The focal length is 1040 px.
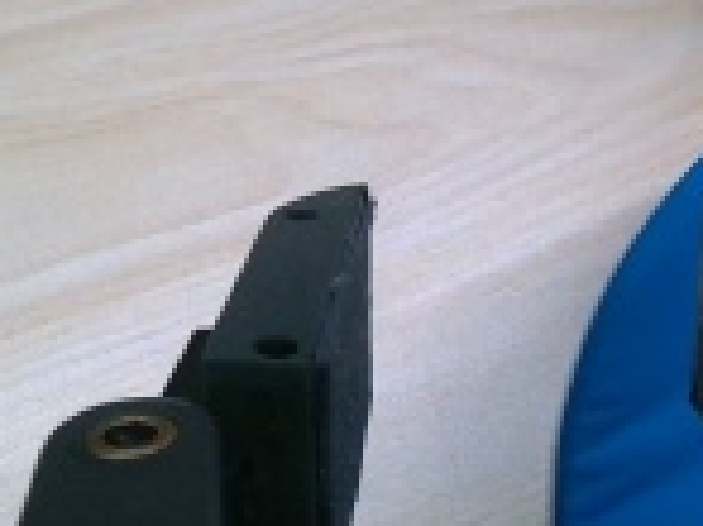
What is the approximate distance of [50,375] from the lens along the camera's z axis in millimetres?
175

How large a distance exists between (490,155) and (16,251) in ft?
0.291

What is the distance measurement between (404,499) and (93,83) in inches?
4.17

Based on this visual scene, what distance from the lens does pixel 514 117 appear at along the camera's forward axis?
209mm

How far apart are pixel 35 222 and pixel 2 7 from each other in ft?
0.190

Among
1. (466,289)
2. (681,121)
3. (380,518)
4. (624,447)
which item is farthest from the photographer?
(681,121)

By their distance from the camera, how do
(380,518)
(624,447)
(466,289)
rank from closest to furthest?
1. (624,447)
2. (380,518)
3. (466,289)

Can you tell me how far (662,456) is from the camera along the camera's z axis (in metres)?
0.129

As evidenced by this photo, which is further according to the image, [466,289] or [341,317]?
[466,289]

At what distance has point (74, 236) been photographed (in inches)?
7.52

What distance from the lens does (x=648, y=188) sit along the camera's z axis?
19.9cm

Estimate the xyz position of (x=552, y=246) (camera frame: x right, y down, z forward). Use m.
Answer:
(0.038, -0.003, 0.190)

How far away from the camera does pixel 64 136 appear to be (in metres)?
0.205

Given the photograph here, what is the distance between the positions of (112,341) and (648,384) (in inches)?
3.59

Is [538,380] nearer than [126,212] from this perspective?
Yes

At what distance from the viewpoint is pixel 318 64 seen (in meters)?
0.217

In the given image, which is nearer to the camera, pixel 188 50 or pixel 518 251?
pixel 518 251

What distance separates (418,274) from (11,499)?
0.247 ft

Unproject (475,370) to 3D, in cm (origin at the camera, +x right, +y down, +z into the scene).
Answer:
(2.2, 1.8, 17.5)

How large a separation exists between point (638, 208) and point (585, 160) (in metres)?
0.015

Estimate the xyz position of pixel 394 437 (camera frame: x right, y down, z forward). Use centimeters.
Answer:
(0.7, 2.8, 16.8)

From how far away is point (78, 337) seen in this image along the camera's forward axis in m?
0.179

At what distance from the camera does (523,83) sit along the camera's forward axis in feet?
0.704
